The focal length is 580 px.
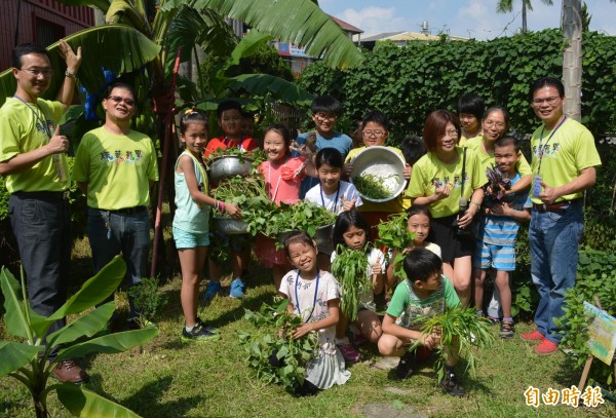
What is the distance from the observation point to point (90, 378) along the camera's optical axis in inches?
166

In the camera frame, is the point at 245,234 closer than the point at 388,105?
Yes

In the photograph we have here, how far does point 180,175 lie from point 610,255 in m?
3.86

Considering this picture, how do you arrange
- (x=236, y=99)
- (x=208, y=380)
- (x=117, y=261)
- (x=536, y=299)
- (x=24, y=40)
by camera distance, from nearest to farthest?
(x=117, y=261) → (x=208, y=380) → (x=536, y=299) → (x=236, y=99) → (x=24, y=40)

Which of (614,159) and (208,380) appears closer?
(208,380)

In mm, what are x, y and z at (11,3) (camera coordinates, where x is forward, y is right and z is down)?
(11492, -5855, -4059)

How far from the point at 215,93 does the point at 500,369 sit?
468cm

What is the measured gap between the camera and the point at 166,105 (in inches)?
247

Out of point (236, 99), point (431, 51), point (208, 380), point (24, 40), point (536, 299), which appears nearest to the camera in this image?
point (208, 380)

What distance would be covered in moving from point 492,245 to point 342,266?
1595mm

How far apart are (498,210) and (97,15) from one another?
5.23 meters

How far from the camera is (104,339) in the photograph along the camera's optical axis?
10.7 feet

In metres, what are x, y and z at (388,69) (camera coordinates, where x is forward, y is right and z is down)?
(10.04, 1.39, -2.41)

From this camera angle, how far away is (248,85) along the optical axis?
24.8ft

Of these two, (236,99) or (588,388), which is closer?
(588,388)

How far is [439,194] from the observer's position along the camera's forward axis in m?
4.68

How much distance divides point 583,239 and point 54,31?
1285 cm

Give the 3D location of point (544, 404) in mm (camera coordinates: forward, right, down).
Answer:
(3752, 1527, 1259)

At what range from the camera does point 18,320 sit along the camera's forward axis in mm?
3326

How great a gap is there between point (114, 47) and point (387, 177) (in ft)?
9.14

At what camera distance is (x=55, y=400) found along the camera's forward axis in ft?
12.6

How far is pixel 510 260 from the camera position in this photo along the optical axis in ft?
16.4

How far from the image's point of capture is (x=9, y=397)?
12.7ft
